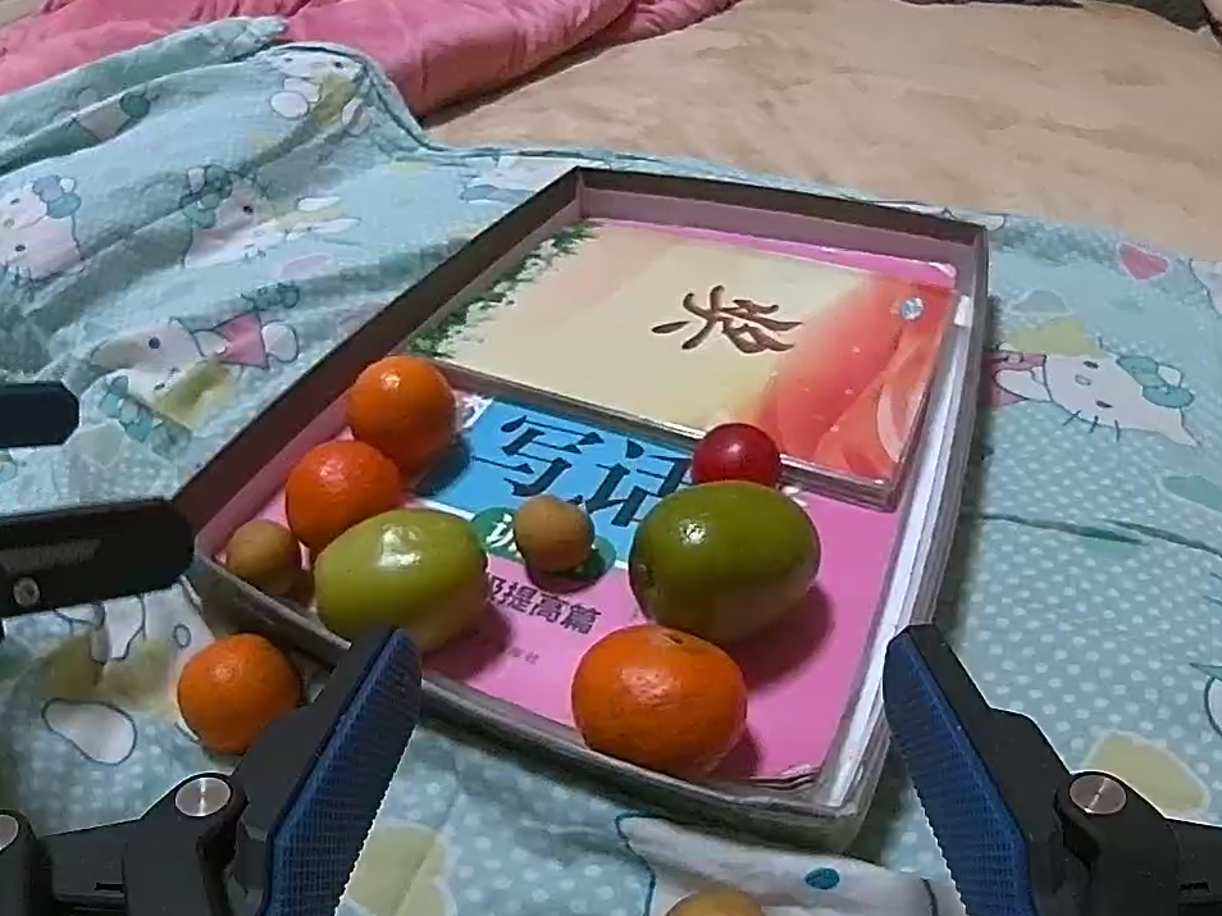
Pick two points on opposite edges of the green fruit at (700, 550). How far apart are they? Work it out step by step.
Actual size ≈ 4.7 cm
Edge pixels: (638, 529), (808, 587)
Apparent size = sqrt((808 - 638)^2 + (587 - 529)^2) = 180 px
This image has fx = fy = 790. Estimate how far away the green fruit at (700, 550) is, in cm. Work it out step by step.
Distance = focal length * actual size / apparent size = 790 * 4.7 / 180 = 20.6 cm
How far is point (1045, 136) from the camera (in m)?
0.574
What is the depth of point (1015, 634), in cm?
20.6
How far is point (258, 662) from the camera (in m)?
0.192
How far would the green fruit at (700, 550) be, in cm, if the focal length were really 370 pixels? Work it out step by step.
Distance = focal length * actual size / apparent size = 370 * 4.7 / 180 = 9.7 cm
